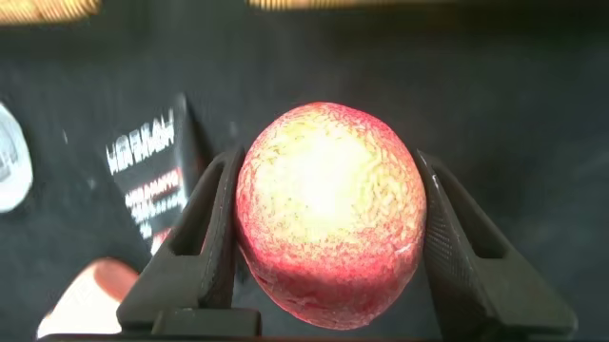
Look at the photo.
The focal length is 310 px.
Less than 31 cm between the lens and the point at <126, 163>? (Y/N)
Y

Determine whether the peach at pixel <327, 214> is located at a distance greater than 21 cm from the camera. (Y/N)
N

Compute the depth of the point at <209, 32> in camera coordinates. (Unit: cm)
Around 17.7 cm.

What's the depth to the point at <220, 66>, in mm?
183 mm, roughly.

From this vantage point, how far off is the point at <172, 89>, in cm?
About 19.1 cm from the camera.

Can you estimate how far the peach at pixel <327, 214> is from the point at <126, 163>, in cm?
About 16.5 cm, straight-line.

